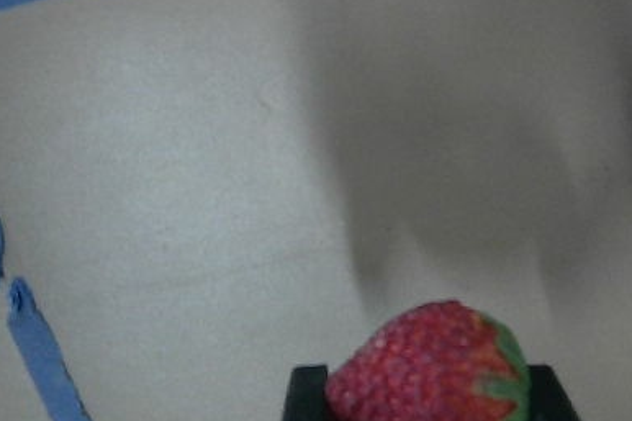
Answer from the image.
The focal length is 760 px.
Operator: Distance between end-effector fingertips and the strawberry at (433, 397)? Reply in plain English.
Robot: My estimate: 3.1 centimeters.
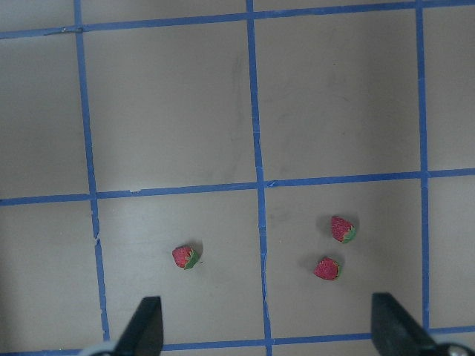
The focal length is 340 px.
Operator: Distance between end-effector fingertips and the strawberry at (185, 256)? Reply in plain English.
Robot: My estimate: 33.6 centimeters.
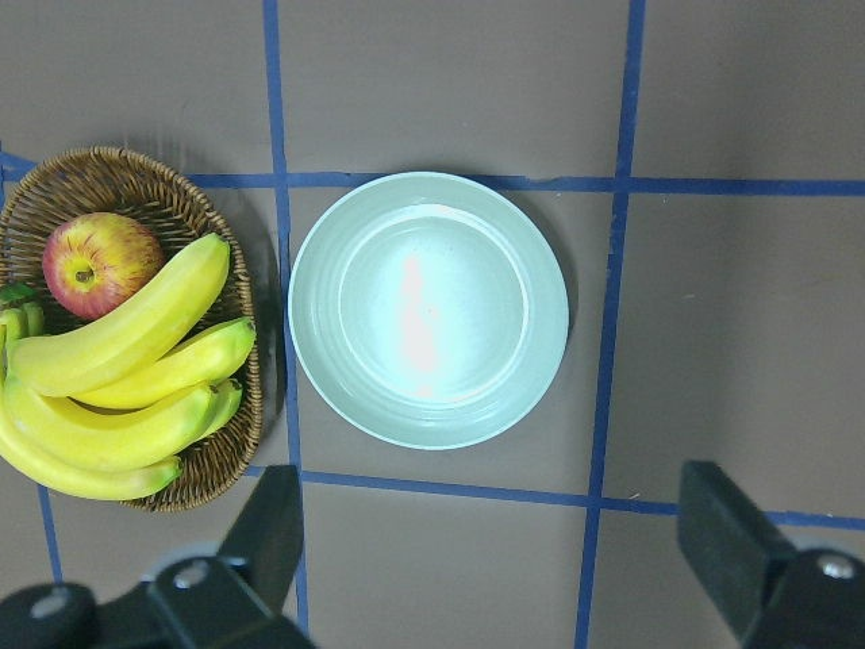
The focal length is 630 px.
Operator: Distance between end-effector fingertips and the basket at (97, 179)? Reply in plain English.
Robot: My estimate: 41.6 centimeters.
